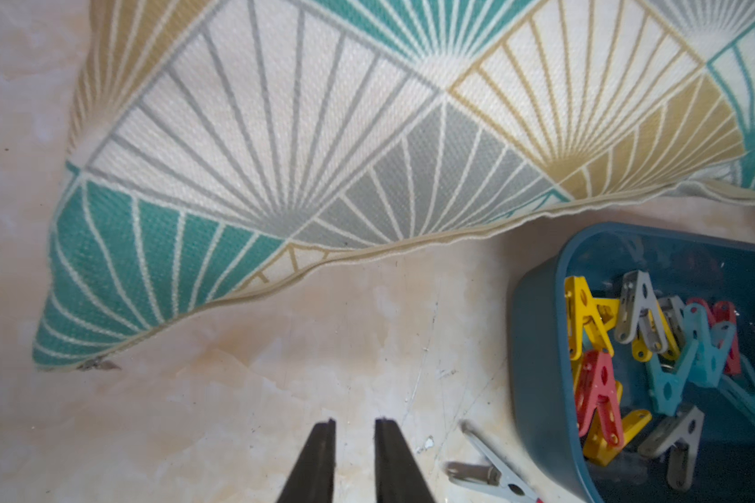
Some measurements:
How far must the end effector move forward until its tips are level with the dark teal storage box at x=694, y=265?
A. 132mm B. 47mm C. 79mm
A.
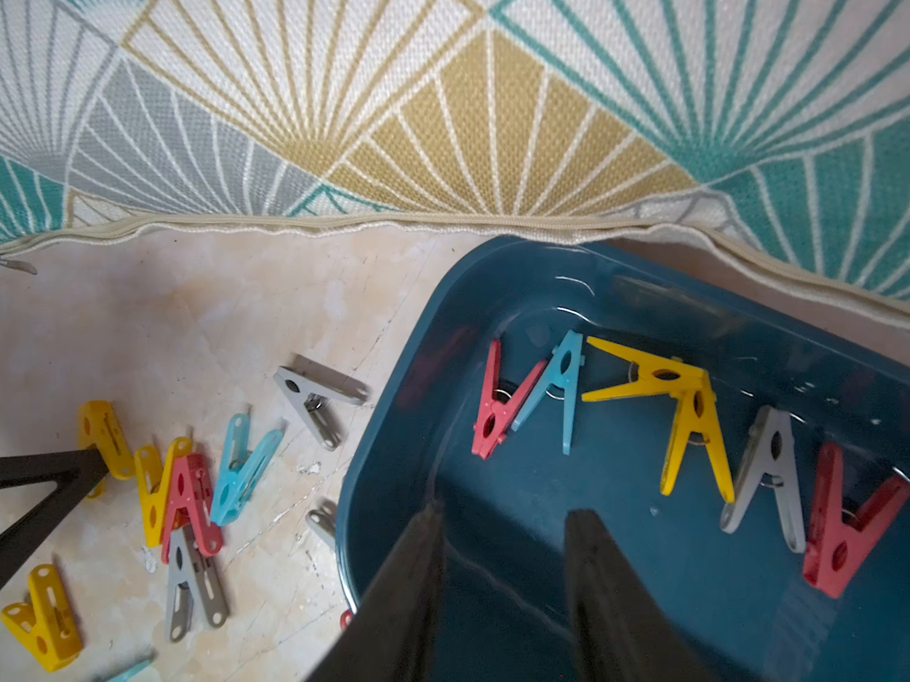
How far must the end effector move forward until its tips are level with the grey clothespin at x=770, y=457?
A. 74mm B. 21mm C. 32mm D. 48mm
A.
